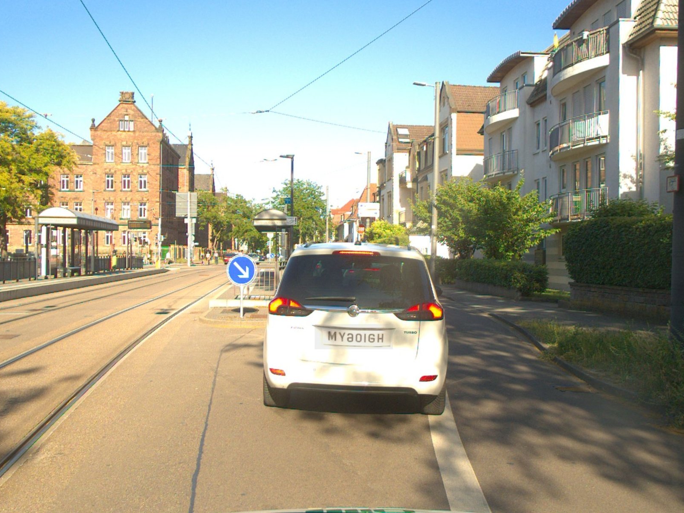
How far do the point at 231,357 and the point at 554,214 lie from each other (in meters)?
21.5

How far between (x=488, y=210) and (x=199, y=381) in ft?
74.7

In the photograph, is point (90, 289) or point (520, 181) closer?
point (90, 289)

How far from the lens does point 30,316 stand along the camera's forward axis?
16765 millimetres

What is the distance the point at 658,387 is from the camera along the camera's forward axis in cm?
778

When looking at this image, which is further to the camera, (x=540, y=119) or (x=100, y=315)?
(x=540, y=119)

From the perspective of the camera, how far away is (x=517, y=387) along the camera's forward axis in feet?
27.7

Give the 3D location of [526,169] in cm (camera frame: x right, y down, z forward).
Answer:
(922, -415, 3482)

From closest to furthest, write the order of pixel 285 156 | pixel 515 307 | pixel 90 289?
1. pixel 515 307
2. pixel 285 156
3. pixel 90 289

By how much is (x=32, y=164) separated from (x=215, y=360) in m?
51.2

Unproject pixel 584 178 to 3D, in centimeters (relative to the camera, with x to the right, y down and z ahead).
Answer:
(980, -301, 2820)

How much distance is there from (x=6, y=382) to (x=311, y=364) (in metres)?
4.18

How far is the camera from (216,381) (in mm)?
8321

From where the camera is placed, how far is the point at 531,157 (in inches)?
1370

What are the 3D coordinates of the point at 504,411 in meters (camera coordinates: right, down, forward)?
(1.67, 1.51, 7.14)

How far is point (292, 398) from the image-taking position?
6299 mm

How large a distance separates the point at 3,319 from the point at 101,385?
9250mm

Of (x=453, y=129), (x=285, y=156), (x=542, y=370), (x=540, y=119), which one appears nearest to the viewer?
(x=542, y=370)

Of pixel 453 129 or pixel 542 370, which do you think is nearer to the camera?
pixel 542 370

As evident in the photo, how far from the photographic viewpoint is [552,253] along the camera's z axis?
103 ft

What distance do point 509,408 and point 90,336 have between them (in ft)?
27.7

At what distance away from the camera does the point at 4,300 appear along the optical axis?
815 inches

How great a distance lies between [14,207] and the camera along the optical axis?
53.0m
